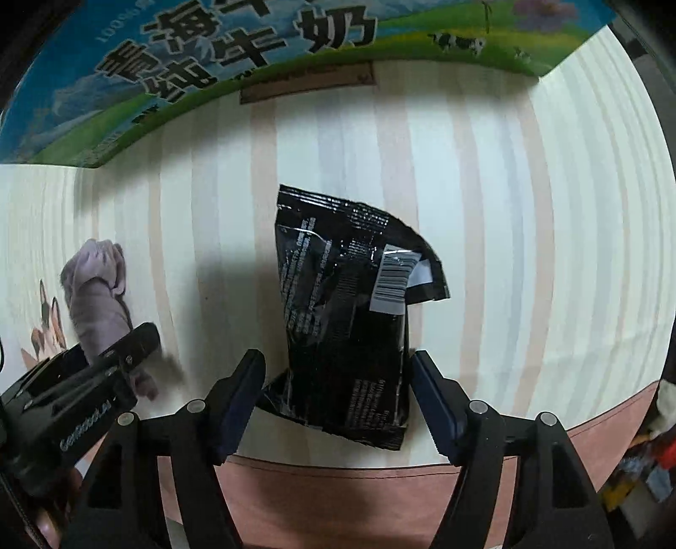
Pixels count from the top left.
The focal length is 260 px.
<question>Looking at this photo, what's the depth of the spot at pixel <353, 91>?
[a] 3.3 inches [b] 0.4 inches [c] 0.8 inches [d] 1.6 inches</question>
<answer>a</answer>
<question>Looking at this photo, what's the depth of the black foil packet at pixel <353, 334>?
[a] 2.0 inches [b] 3.7 inches</question>
<answer>b</answer>
<question>Looking at this photo, what's the depth of the spot at pixel <144, 267>?
[a] 2.2 inches [b] 4.1 inches</question>
<answer>b</answer>
<question>Looking at this photo, what's the depth of the spot at pixel <486, 209>?
[a] 11.5 inches [b] 3.4 inches [c] 6.2 inches</question>
<answer>b</answer>
<question>Looking at this photo, what's the depth of the spot at pixel <372, 395>?
[a] 3.9 inches [b] 2.7 inches</question>
<answer>a</answer>
